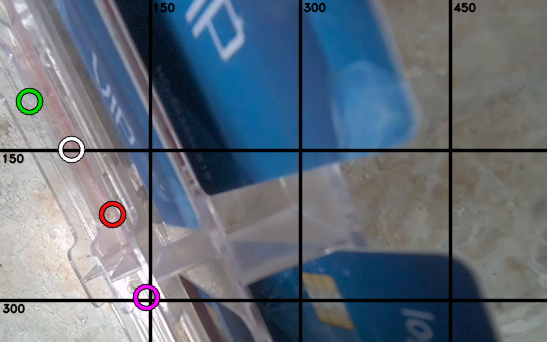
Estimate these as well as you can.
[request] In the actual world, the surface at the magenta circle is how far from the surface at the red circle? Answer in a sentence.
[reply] It comes to 43 mm.
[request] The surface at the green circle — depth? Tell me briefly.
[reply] Estimated at 142 mm.
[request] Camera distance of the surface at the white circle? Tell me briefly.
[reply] 146 mm from the camera.
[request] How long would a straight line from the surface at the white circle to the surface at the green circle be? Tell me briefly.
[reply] roughly 29 mm
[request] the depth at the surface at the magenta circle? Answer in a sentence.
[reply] That's 156 mm.
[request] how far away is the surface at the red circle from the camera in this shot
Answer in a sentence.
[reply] That's 150 mm.
